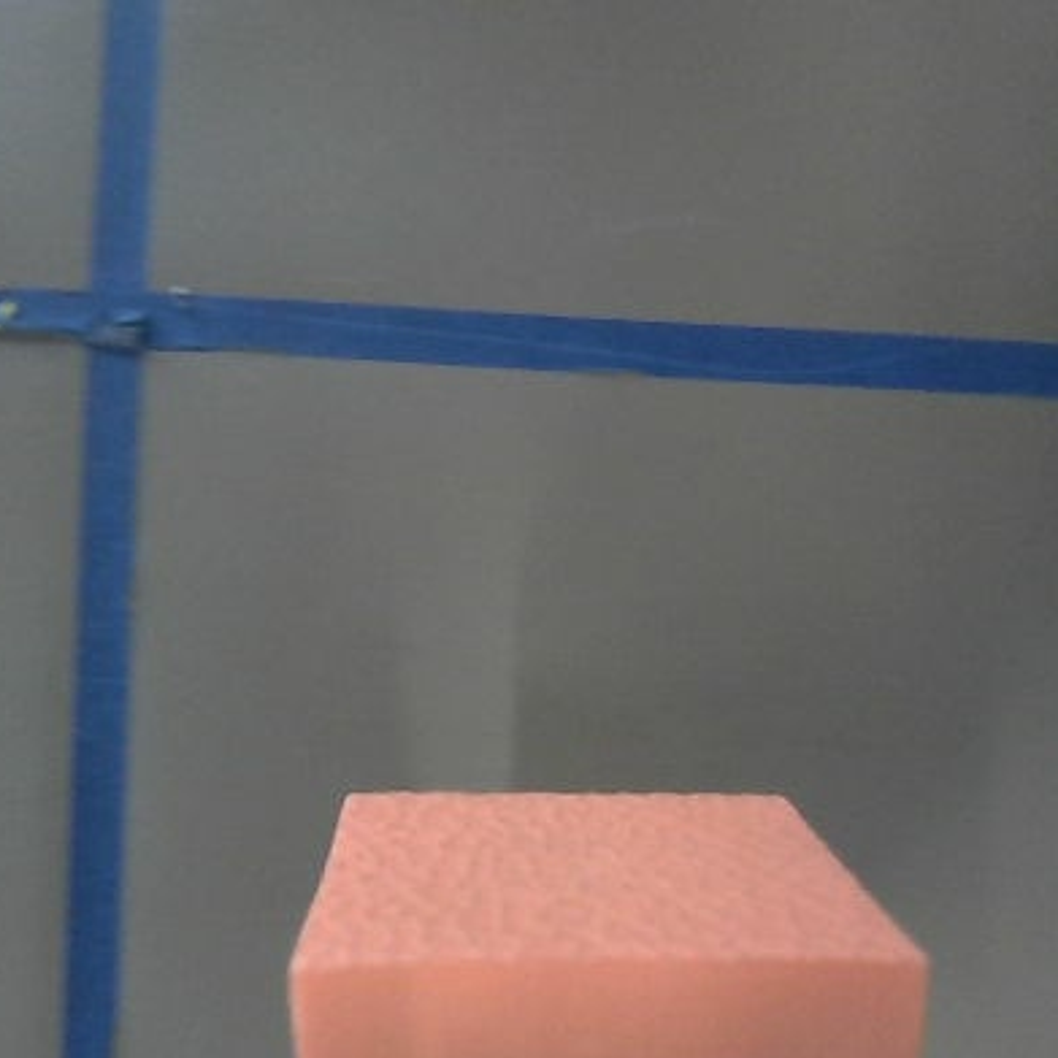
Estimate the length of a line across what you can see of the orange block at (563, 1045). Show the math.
Physical size ≈ 5.8 cm
Edges: (296, 1045), (918, 1045)
Size in pixels = 918 - 296 = 622 px
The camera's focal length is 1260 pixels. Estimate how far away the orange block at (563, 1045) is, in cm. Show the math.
Distance from the camera = focal length × physical size / size in pixels = 1260 × 5.8 / 622 = 11.7 cm
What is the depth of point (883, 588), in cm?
22.9
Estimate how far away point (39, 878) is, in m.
0.228
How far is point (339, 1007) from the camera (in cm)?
11.7
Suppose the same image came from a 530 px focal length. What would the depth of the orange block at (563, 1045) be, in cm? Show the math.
Distance from the camera = focal length × physical size / size in pixels = 530 × 5.8 / 622 = 4.9 cm
